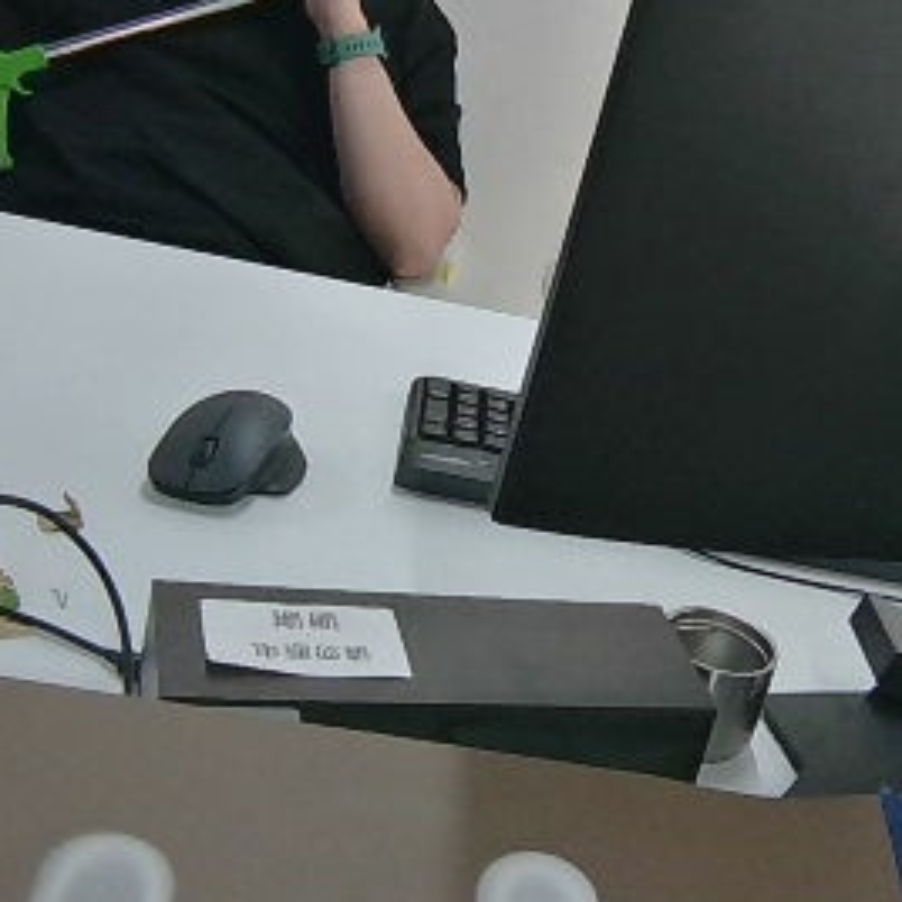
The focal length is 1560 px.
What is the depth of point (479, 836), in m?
0.487
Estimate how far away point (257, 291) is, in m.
1.114
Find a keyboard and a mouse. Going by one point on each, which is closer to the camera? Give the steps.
Keyboard: pixel (456, 432), depth ≈ 94.0 cm
Mouse: pixel (230, 449), depth ≈ 83.5 cm
Depths: 83.5 < 94.0
Closer to the camera: mouse
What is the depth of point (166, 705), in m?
0.506
